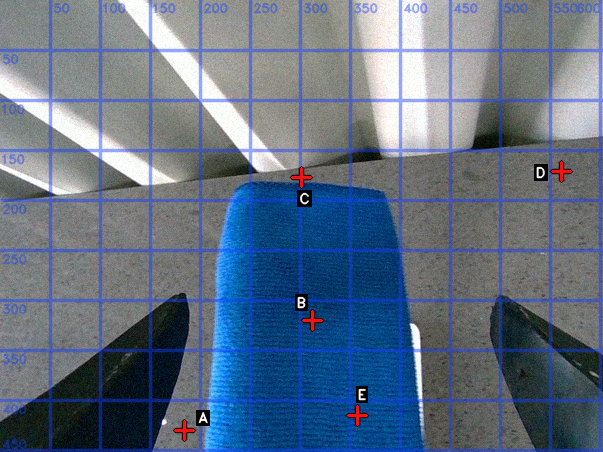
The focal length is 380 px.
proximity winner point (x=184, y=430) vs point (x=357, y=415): point (x=357, y=415)
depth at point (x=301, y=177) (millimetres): 397
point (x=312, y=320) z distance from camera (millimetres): 168
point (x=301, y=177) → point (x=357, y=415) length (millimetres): 279
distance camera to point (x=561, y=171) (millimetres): 315
